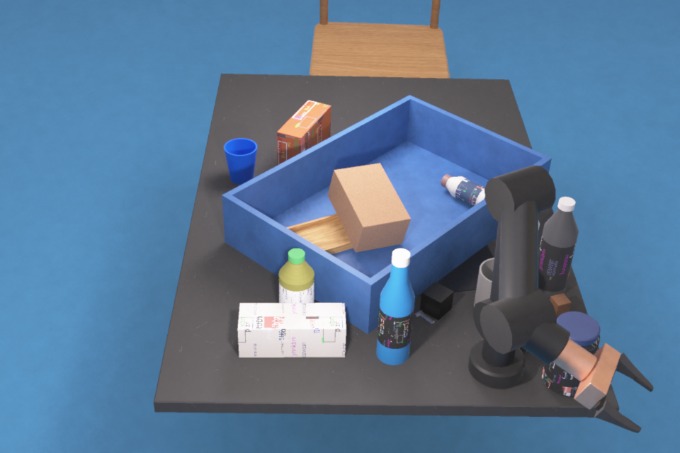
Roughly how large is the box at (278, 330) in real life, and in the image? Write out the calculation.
Real size ≈ 19.0 cm
Edge pixels: (238, 330), (346, 330)
Size in the image = 346 - 238 = 108 px
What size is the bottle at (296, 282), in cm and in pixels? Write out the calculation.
Real size ≈ 10.0 cm
Edge pixels: (296, 248), (296, 302)
Size in the image = 302 - 248 = 54 px
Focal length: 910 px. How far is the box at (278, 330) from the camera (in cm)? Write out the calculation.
Distance = focal length × real size / size in the image = 910 × 19.0 / 108 = 160.1 cm
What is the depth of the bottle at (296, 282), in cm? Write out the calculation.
Distance = focal length × real size / size in the image = 910 × 10.0 / 54 = 168.5 cm
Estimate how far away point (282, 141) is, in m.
2.092
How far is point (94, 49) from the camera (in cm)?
396.6
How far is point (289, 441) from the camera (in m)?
2.261
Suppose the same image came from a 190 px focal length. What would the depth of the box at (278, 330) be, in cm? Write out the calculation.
Distance = focal length × real size / size in the image = 190 × 19.0 / 108 = 33.4 cm
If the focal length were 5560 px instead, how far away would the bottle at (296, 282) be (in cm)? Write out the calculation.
Distance = focal length × real size / size in the image = 5560 × 10.0 / 54 = 1029.6 cm
